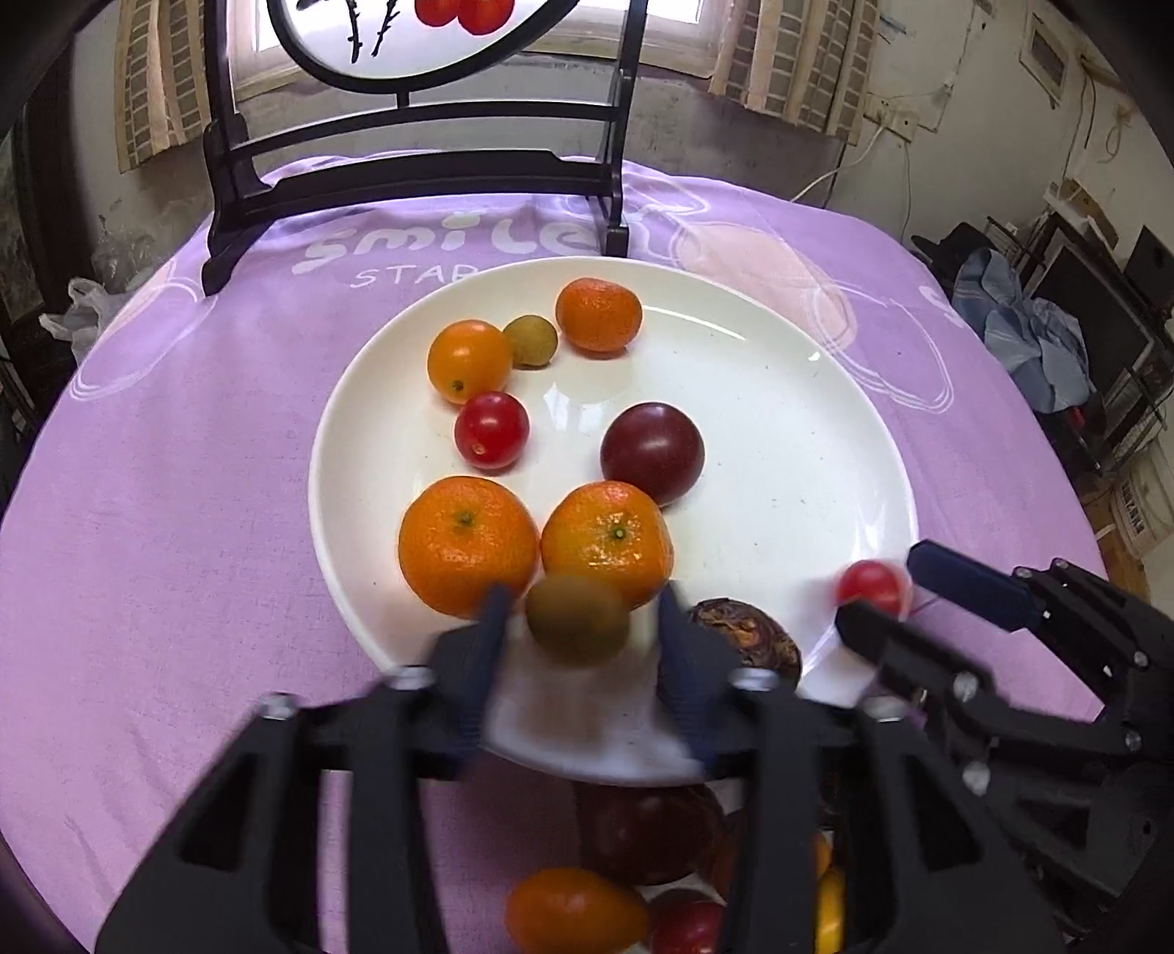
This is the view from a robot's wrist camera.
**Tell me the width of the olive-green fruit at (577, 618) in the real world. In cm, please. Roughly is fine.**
3 cm.

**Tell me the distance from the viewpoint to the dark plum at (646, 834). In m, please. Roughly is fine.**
0.09 m.

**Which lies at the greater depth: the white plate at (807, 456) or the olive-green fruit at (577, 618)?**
The white plate.

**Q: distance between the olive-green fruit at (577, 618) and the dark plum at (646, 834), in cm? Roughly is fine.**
6 cm.

